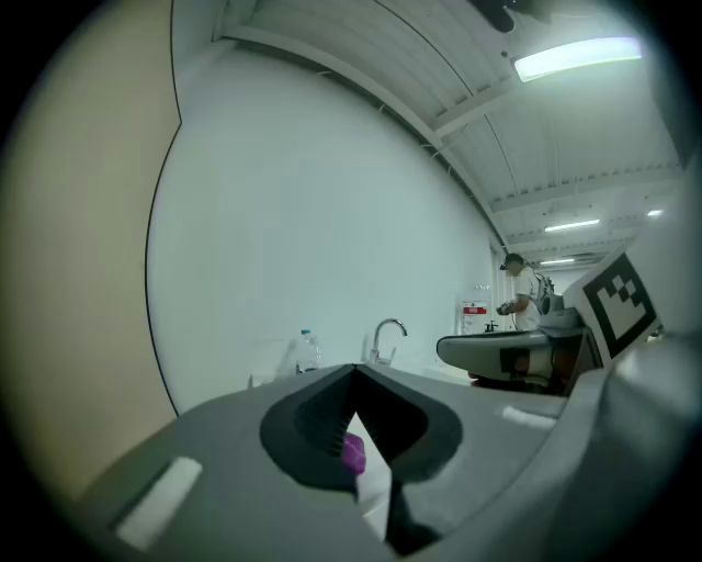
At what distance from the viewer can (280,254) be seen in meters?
0.588

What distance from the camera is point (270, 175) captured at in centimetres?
57.4

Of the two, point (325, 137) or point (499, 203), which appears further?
point (499, 203)

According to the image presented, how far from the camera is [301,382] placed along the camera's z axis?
0.080 metres

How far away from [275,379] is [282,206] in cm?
65.3

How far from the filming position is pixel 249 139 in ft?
1.697

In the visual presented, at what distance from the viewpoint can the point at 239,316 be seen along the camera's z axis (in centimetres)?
49.4

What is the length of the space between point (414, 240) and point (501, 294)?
11.107 feet

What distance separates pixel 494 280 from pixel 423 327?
263.2cm

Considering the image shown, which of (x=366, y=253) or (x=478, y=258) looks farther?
(x=478, y=258)

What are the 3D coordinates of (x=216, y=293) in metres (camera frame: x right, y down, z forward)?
(-0.449, 0.042, 0.458)

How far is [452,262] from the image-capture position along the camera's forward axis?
136.6cm

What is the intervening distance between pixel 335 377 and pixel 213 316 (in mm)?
573

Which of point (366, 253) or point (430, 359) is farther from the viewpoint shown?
point (430, 359)

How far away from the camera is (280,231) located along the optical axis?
1.946ft

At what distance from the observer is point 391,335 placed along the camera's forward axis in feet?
2.825

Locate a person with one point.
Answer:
[520,287]

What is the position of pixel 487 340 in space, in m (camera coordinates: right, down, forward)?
(0.106, 0.047, 0.104)
